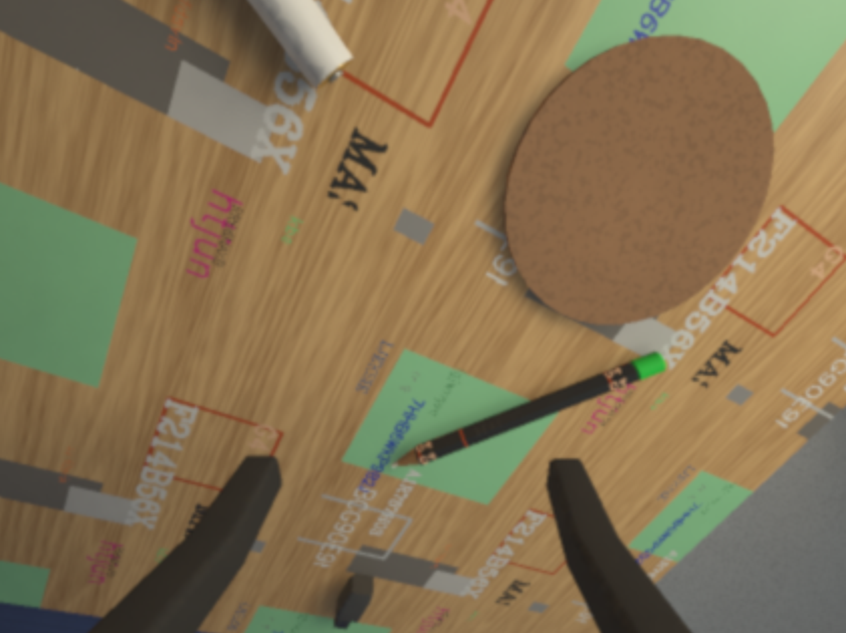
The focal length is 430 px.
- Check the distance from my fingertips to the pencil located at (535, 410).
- Around 8.0 cm to the pencil located at (535, 410).
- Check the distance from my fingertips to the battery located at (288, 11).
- Around 13.0 cm to the battery located at (288, 11).
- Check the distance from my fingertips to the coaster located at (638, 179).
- Around 12.7 cm to the coaster located at (638, 179).
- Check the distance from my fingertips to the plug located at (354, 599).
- Around 14.9 cm to the plug located at (354, 599).
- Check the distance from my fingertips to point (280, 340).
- Around 8.0 cm to point (280, 340).
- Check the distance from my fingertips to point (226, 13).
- Around 14.2 cm to point (226, 13).
